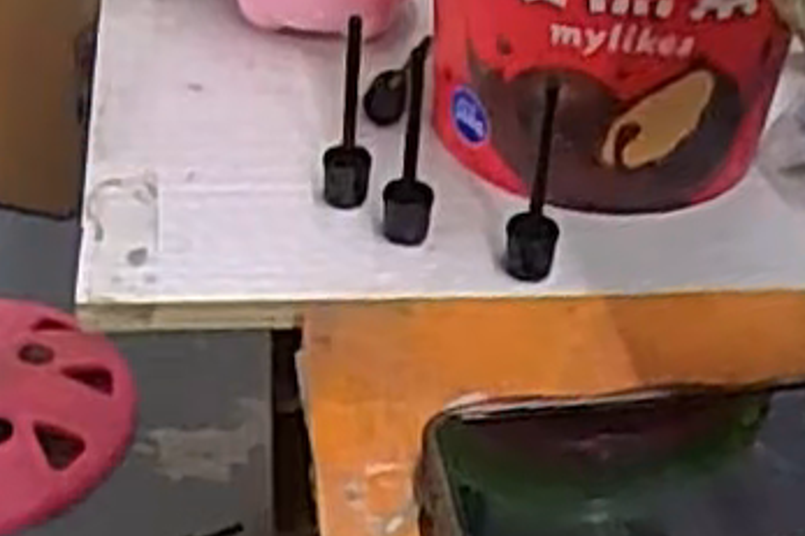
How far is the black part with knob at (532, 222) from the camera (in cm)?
44.8
